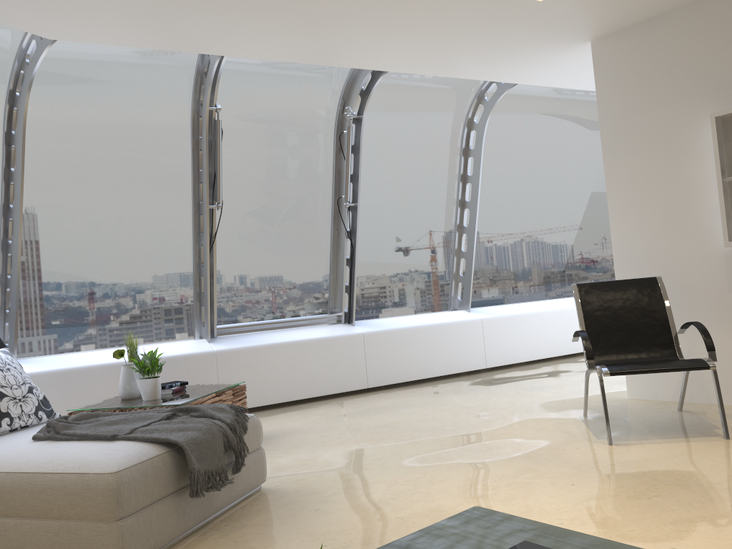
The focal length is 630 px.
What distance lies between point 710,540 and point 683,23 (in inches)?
148

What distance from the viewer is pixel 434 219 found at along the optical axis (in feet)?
24.1

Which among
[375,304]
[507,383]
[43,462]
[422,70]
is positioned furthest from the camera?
[375,304]

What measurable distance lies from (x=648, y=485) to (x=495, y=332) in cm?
441

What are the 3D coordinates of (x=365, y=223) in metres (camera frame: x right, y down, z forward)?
(0.00, -0.56, 6.92)

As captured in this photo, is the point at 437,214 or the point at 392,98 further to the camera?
the point at 437,214

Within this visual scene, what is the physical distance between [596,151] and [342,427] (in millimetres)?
5425

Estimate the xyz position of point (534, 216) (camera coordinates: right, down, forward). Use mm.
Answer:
(2135, -730, 8041)

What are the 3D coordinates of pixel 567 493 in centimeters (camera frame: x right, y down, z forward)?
(94, 103, 297)

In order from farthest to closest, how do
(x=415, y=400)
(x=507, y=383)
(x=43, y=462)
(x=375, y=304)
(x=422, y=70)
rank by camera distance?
(x=375, y=304)
(x=507, y=383)
(x=415, y=400)
(x=422, y=70)
(x=43, y=462)

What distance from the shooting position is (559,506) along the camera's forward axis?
2.81m

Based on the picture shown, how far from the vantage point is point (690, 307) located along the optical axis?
15.3 feet

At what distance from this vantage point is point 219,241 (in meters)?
6.20

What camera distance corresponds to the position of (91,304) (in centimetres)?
577

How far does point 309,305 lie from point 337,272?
46 centimetres

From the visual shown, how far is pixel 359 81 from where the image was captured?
608cm

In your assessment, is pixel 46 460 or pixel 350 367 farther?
pixel 350 367

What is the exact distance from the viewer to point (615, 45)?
197 inches

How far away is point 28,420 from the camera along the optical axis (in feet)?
11.3

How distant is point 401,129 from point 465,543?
16.8 ft

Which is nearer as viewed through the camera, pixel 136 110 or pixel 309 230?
pixel 136 110

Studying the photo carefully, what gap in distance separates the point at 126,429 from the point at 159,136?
3467mm

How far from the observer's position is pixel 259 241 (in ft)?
21.0
